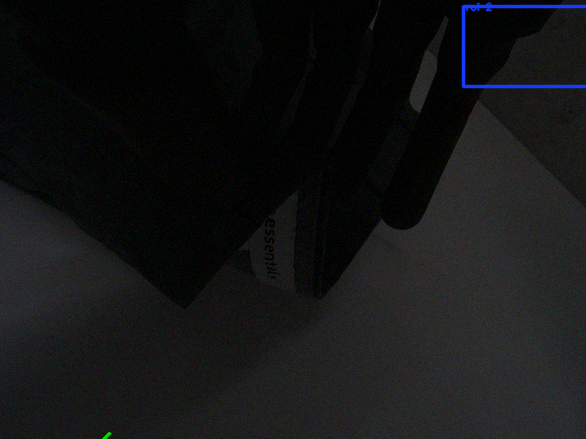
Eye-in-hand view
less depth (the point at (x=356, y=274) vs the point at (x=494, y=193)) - the point at (x=356, y=274)
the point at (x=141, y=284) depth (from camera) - 154 mm
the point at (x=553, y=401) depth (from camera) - 249 mm
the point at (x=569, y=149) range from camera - 569 mm
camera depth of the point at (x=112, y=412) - 125 mm
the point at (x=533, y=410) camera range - 234 mm
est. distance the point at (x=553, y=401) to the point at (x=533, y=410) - 29 mm
